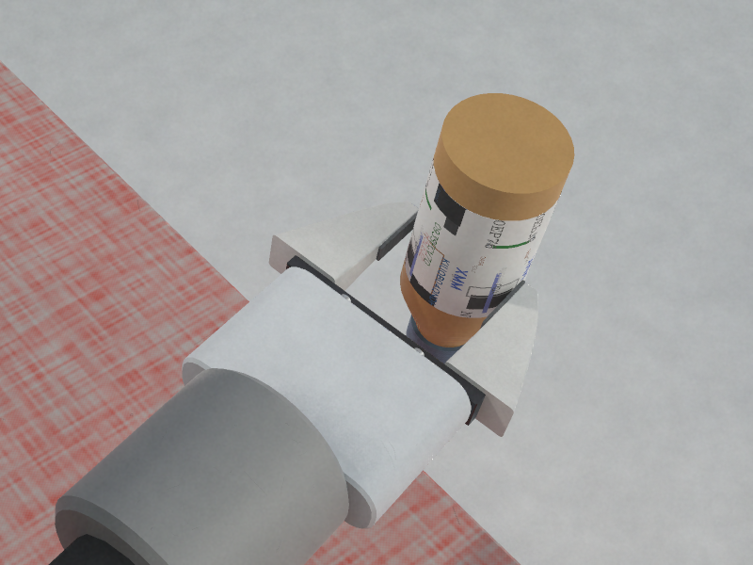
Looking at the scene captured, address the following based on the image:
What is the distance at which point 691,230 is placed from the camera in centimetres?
184.6

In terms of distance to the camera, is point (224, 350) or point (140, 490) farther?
point (224, 350)

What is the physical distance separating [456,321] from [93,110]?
1637 mm

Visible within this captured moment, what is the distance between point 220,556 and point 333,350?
0.310 ft

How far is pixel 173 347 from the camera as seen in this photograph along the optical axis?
2.080 ft

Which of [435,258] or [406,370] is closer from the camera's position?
[406,370]

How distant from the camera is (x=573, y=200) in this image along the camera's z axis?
1.89 metres

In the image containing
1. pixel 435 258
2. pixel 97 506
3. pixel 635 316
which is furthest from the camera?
pixel 635 316

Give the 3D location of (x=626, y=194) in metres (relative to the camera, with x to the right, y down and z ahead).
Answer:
(0.376, -0.132, 1.900)

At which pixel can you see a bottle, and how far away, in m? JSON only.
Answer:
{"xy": [481, 215], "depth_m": 0.447}

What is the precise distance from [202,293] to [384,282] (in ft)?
3.66

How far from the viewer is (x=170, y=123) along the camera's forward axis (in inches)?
79.16

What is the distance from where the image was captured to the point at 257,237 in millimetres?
1831

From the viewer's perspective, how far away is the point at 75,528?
394 mm

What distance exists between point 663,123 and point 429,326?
5.231ft

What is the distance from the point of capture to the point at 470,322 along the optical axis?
1.634ft

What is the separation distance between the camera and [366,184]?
1.91 metres

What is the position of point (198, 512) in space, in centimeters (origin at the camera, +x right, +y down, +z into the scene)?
(-5.3, 6.9, 37.8)
